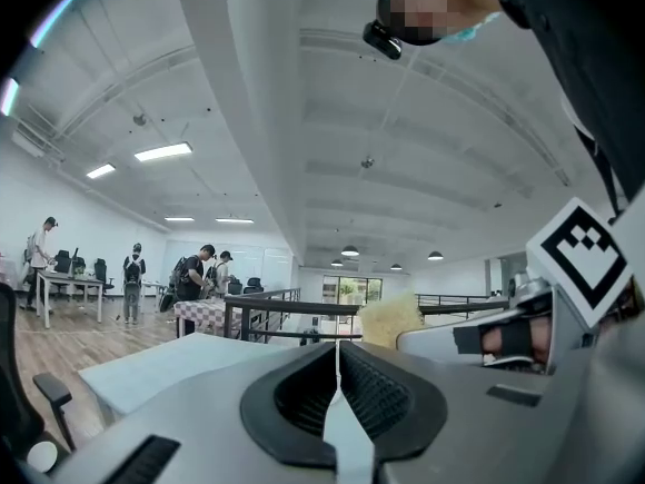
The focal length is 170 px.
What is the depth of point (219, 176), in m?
3.296
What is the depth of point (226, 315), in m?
1.114
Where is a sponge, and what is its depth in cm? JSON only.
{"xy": [392, 319], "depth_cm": 16.5}
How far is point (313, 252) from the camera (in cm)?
631.0
